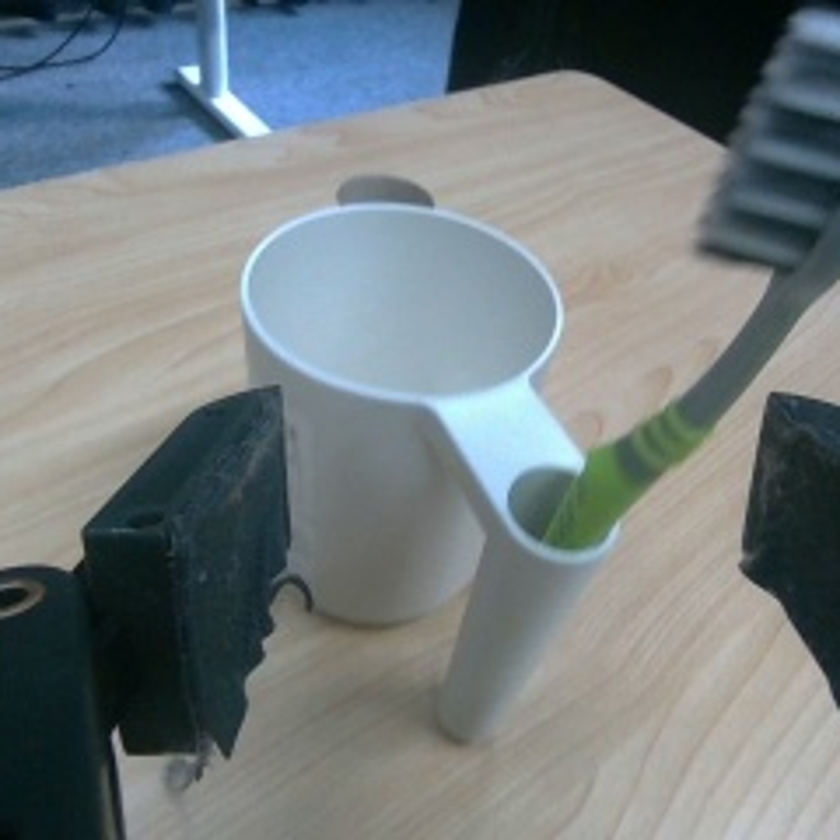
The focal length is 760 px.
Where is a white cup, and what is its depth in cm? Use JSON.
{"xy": [383, 400], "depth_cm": 15.4}
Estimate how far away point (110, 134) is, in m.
1.528
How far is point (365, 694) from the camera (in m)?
0.210
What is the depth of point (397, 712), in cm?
20.8
